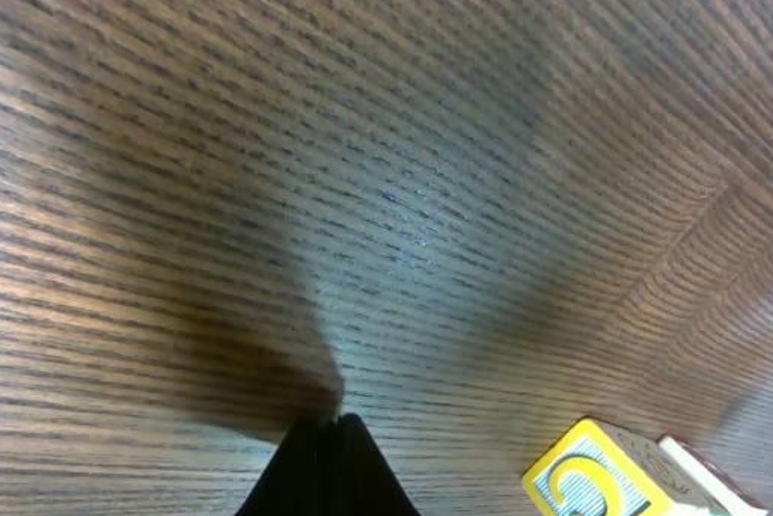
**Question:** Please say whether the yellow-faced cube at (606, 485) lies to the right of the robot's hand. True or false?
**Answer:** True.

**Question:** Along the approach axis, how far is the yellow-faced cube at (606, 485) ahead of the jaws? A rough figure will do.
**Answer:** Around 0.02 metres.

